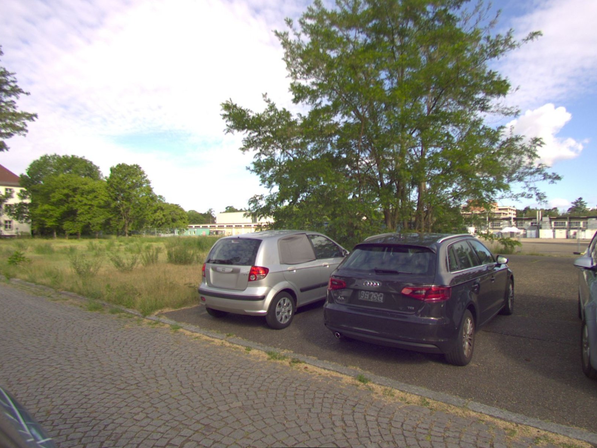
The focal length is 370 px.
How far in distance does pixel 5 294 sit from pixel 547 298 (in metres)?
12.7

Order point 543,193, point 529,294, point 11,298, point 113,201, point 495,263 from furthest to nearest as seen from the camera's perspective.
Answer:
point 113,201 > point 543,193 > point 11,298 > point 529,294 > point 495,263

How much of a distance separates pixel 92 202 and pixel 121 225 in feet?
23.5

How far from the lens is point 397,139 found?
9444mm

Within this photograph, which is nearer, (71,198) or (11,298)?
(11,298)

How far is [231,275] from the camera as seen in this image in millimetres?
5747

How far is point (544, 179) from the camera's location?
12.9 m

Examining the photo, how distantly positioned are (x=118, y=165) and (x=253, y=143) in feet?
171

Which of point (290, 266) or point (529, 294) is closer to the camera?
point (290, 266)

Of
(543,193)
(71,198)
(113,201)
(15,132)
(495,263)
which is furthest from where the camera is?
(71,198)

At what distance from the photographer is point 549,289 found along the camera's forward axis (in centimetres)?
816

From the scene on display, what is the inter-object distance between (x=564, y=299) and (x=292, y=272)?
18.0ft

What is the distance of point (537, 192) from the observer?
14045 millimetres

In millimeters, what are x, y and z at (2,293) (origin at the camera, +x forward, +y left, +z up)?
(9744, 7552, -1730)

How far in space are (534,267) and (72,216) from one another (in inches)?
2988

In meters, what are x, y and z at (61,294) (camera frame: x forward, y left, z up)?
(9.43, 5.88, -1.71)

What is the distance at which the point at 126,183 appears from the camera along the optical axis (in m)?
54.8

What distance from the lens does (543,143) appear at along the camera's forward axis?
1014cm

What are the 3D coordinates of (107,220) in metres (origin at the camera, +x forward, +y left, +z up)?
(56.72, 28.65, 0.45)

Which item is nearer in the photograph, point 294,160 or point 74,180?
point 294,160

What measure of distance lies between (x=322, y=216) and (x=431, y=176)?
308 centimetres

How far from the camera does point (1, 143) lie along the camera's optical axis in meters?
50.4

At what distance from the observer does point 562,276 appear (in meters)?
10.2
